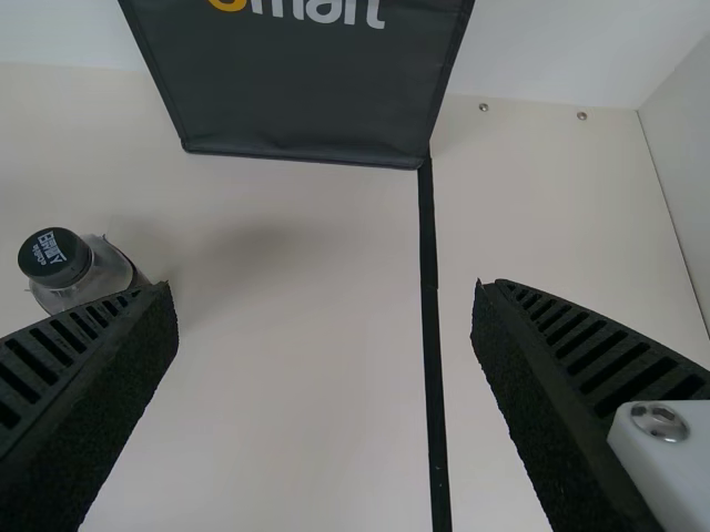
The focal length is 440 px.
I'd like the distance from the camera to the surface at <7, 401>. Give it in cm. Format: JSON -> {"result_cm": 7.0}
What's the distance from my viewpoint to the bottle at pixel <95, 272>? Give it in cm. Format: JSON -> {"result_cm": 30.6}
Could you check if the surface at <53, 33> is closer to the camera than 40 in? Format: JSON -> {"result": true}
